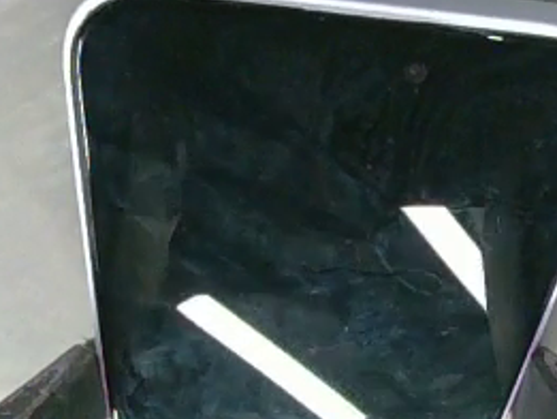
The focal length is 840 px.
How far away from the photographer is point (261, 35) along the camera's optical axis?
0.343 ft

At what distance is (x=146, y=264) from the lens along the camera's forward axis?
129 millimetres

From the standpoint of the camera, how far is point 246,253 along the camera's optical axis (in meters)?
0.13

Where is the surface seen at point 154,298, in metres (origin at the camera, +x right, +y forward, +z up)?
(-0.019, 0.133, -0.014)

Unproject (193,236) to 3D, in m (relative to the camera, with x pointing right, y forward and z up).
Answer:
(-0.012, 0.125, -0.004)

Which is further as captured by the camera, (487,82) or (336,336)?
(336,336)

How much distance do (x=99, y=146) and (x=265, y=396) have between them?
0.176 feet

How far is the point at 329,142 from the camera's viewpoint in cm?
11.3

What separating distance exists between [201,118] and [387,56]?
0.085 ft

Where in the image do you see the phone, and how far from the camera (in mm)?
(340, 285), 127 mm

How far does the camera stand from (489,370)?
13.6 cm

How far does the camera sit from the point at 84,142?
0.12 m

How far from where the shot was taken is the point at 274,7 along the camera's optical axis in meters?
0.10

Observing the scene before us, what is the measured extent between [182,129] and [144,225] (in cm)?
1.8

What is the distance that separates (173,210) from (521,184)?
0.05m

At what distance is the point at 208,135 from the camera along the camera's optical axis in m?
0.11
